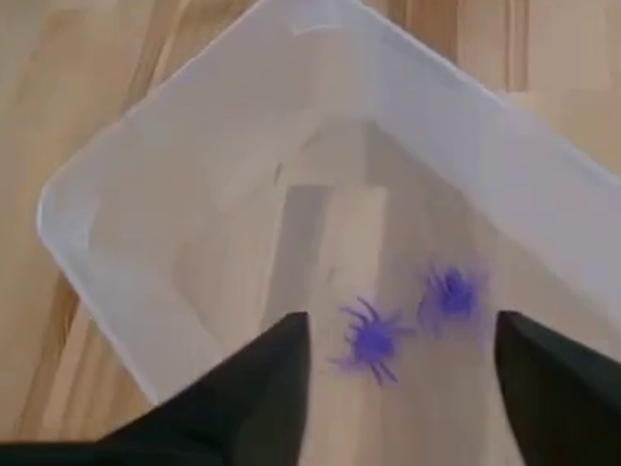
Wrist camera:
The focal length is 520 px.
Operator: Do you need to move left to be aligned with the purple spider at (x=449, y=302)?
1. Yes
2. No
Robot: 2.
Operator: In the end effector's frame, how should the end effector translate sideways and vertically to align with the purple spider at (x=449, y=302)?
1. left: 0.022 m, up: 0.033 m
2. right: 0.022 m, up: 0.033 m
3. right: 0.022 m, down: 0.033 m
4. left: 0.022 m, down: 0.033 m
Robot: 3.
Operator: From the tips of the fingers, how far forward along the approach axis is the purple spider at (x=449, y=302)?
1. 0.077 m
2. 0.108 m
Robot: 1.
